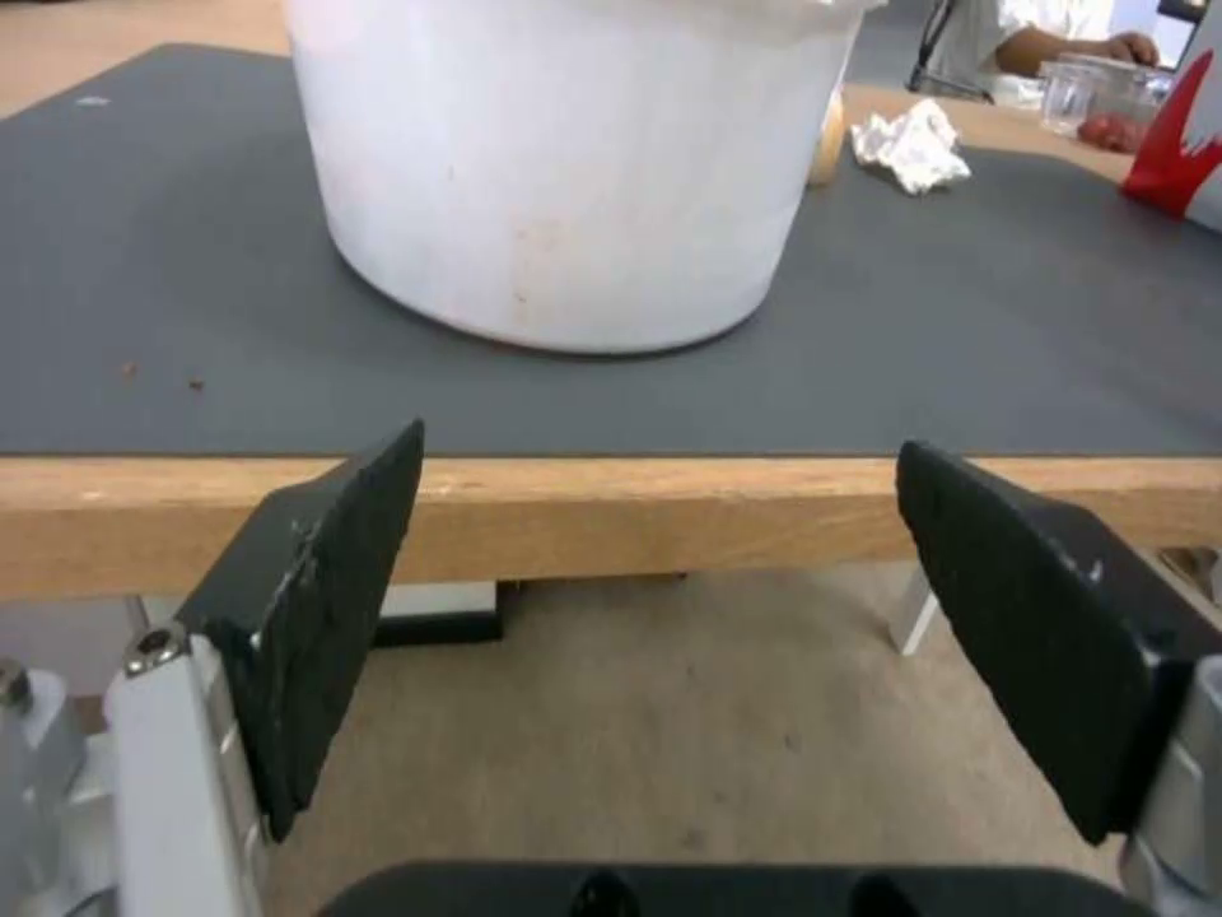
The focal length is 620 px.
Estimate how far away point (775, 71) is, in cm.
16.6
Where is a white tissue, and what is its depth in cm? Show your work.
Pixel: (914, 144)
Edges: (862, 165), (956, 135)
Size in the image = √((956 - 862)² + (165 - 135)²) = 99 px
True size ≈ 6.6 cm
Distance from the camera = focal length × true size / size in the image = 620 × 6.6 / 99 = 41.3 cm
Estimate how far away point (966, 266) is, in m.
0.325
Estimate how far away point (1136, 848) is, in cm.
7.6
